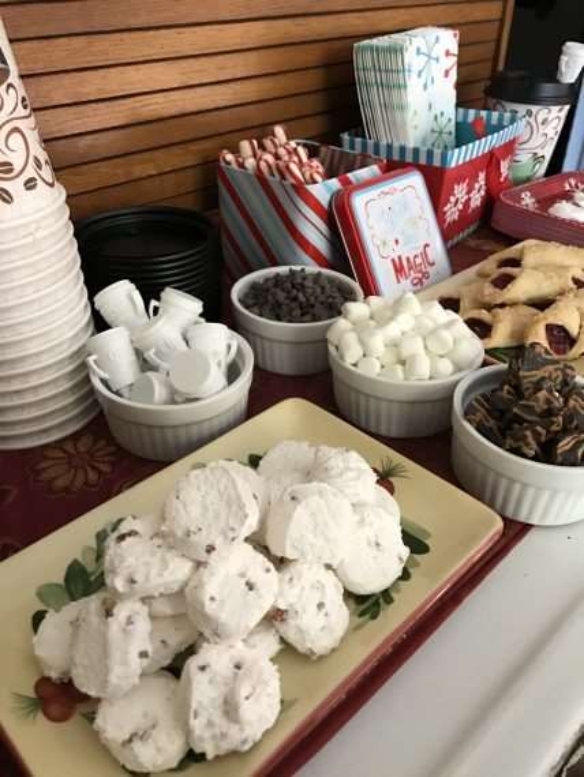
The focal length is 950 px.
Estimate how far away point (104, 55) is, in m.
0.693
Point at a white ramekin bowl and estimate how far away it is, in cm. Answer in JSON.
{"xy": [179, 419], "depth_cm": 57.7}
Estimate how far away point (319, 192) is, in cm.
71.7
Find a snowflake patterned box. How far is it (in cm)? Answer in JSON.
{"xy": [457, 165], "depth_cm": 81.4}
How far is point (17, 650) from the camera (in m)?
0.476
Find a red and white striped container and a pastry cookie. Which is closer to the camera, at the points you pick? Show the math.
Red and white striped container: at (287, 213), depth ≈ 72.7 cm
Pastry cookie: at (228, 698), depth ≈ 43.9 cm
Depths: 43.9 < 72.7
Closer: pastry cookie
